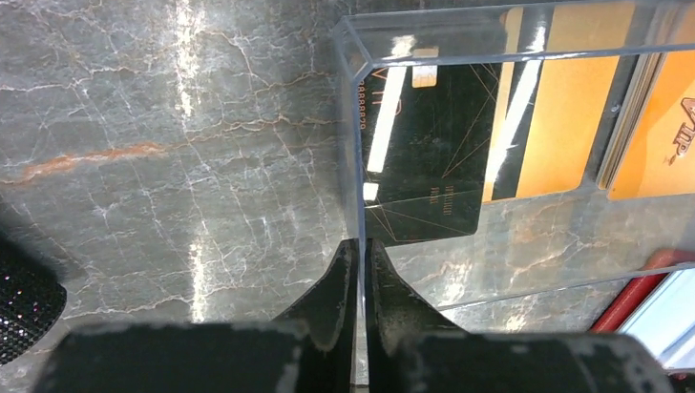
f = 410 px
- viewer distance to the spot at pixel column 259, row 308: 23 cm
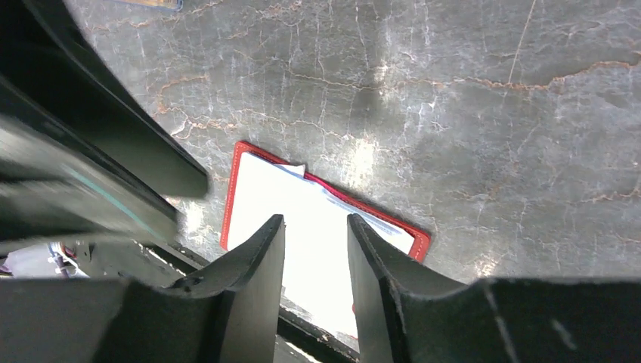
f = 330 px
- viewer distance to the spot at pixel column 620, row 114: 14 cm
